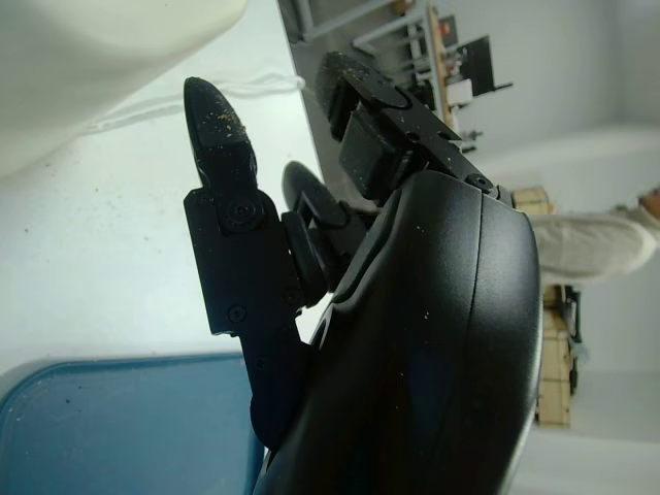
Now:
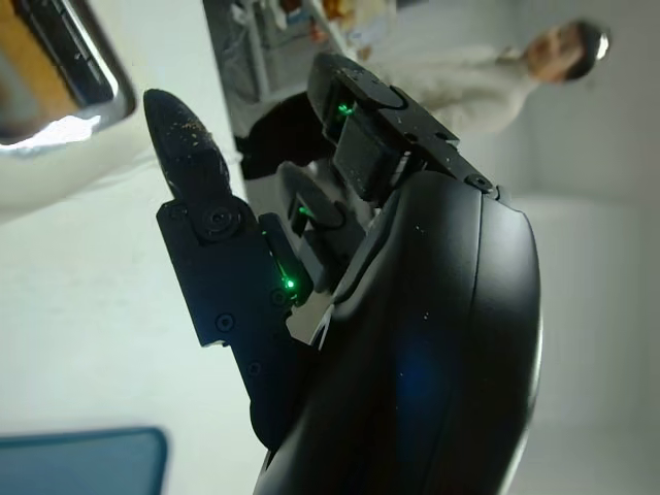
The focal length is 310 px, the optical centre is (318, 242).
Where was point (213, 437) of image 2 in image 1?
hidden
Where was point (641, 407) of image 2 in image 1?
out of view
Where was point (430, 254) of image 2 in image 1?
on the gripper
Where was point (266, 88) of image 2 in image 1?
[310, 20]
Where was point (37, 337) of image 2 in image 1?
[135, 264]
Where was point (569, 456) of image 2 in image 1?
[641, 404]
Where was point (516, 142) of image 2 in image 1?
[603, 59]
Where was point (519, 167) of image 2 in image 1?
[606, 89]
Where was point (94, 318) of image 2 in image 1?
[184, 248]
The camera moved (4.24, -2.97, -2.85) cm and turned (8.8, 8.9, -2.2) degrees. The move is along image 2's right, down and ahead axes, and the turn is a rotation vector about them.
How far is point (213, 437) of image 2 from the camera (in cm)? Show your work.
Same point in image 1: hidden, so can't triangulate
Depth by eye ~ 42.8 cm
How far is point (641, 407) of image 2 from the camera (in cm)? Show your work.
Same point in image 1: out of view, so can't triangulate
Depth by eye ~ 282.3 cm
